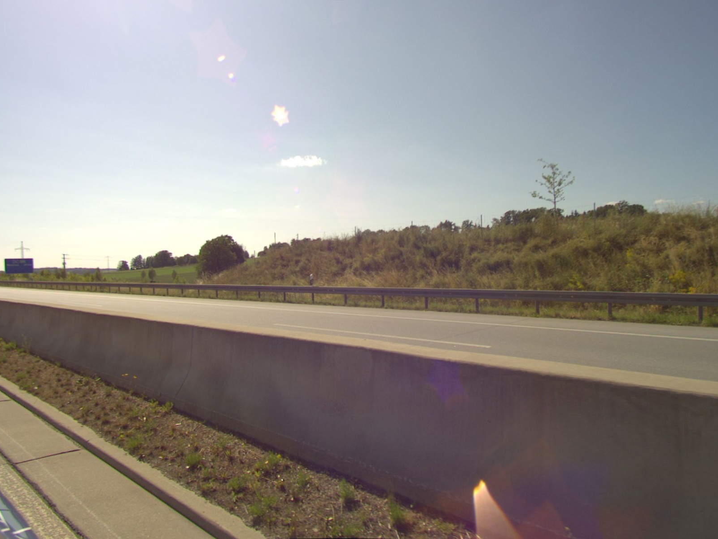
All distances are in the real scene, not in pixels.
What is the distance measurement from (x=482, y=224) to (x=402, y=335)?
51.3 feet

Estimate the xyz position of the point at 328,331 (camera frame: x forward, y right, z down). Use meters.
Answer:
(10.26, -0.70, 1.39)

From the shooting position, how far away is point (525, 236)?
22.4 meters

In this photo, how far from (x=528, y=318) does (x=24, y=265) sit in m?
82.6

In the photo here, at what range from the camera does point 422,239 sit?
85.3 feet

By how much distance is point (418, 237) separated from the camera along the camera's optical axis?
26.1 m

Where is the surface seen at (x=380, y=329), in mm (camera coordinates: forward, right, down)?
(10811, 517, 1399)

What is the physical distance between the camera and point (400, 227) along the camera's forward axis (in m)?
27.1

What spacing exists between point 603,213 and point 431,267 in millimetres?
7994

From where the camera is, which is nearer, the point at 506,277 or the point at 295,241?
the point at 506,277

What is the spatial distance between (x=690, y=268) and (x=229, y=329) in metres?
15.5

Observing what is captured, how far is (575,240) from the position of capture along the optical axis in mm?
19611

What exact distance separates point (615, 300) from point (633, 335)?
3.66 meters

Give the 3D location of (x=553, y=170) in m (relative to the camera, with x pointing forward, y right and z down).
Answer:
(27.08, 11.56, -5.74)

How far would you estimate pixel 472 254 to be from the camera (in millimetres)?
22942

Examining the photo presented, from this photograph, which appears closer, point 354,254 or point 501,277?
point 501,277

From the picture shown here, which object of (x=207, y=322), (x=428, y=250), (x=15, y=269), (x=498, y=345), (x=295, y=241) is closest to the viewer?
(x=498, y=345)

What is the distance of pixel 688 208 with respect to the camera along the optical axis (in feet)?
60.4

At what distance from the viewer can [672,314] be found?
12.1m

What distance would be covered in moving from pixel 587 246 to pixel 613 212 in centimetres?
244

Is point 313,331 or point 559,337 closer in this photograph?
point 559,337

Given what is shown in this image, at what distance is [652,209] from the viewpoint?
1896 cm

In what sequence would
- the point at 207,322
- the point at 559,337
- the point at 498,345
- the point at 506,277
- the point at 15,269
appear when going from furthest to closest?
the point at 15,269, the point at 506,277, the point at 207,322, the point at 559,337, the point at 498,345
